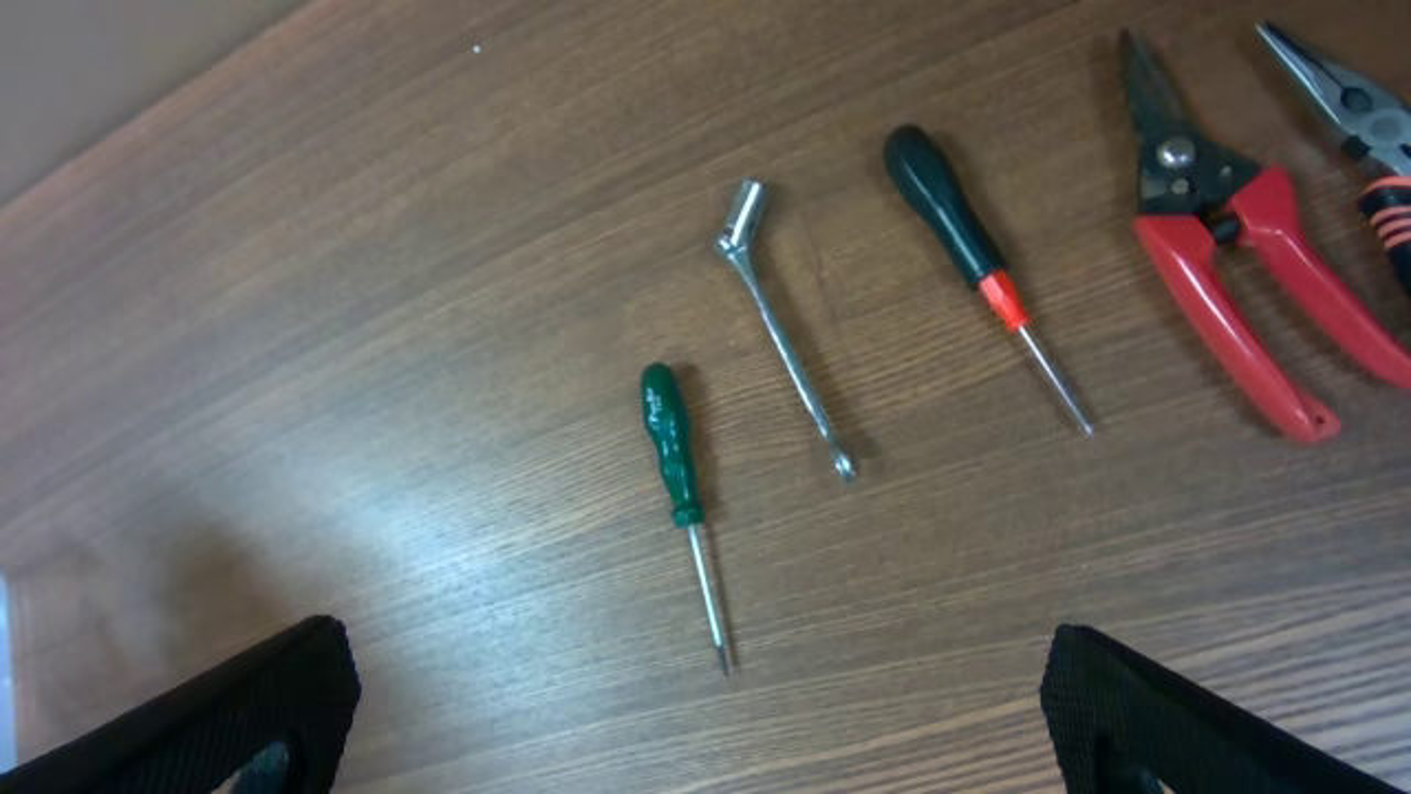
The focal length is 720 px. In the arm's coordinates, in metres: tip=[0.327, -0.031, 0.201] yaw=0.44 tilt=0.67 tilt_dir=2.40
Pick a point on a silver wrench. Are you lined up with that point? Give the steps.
Silver wrench: at (785, 353)
Going straight down, the gripper lands at: (846, 569)
Error right in the picture ≈ -0.023 m
Error up in the picture ≈ 0.092 m
Picture right, in the arm's axes = (cos(yaw), sin(yaw)) = (cos(0.44), sin(0.44)) = (0.905, 0.426)
Picture up, in the arm's axes = (-sin(yaw), cos(yaw)) = (-0.426, 0.905)
Move = error right × picture right + error up × picture up = -0.023 × (0.905, 0.426) + 0.092 × (-0.426, 0.905) = (-0.060, 0.073) m
Goal = tip + move = (0.327, -0.031) + (-0.060, 0.073) = (0.267, 0.042) m
Length of the move = √((-0.060)² + 0.073²) = 0.094 m
Lined up (within 0.02 m)? 0.094 ≥ 0.02, so no
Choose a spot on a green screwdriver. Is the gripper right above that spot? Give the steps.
Green screwdriver: at (671, 440)
Going straight down, the gripper lands at: (846, 569)
Error right in the picture ≈ -0.072 m
Error up in the picture ≈ 0.054 m
Picture right, in the arm's axes = (cos(yaw), sin(yaw)) = (cos(0.44), sin(0.44)) = (0.905, 0.426)
Picture up, in the arm's axes = (-sin(yaw), cos(yaw)) = (-0.426, 0.905)
Move = error right × picture right + error up × picture up = -0.072 × (0.905, 0.426) + 0.054 × (-0.426, 0.905) = (-0.088, 0.018) m
Goal = tip + move = (0.327, -0.031) + (-0.088, 0.018) = (0.239, -0.013) m
Length of the move = √((-0.088)² + 0.018²) = 0.090 m
Lined up (within 0.02 m)? 0.090 ≥ 0.02, so no
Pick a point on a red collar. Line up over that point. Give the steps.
Red collar: at (1004, 298)
Going straight down, the gripper lands at: (846, 569)
Error right in the picture ≈ 0.065 m
Error up in the picture ≈ 0.106 m
Picture right, in the arm's axes = (cos(yaw), sin(yaw)) = (cos(0.44), sin(0.44)) = (0.905, 0.426)
Picture up, in the arm's axes = (-sin(yaw), cos(yaw)) = (-0.426, 0.905)
Move = error right × picture right + error up × picture up = 0.065 × (0.905, 0.426) + 0.106 × (-0.426, 0.905) = (0.014, 0.124) m
Goal = tip + move = (0.327, -0.031) + (0.014, 0.124) = (0.341, 0.093) m
Length of the move = √(0.014² + 0.124²) = 0.125 m
Lined up to begin with (within 0.02 m)? 0.125 ≥ 0.02, so no
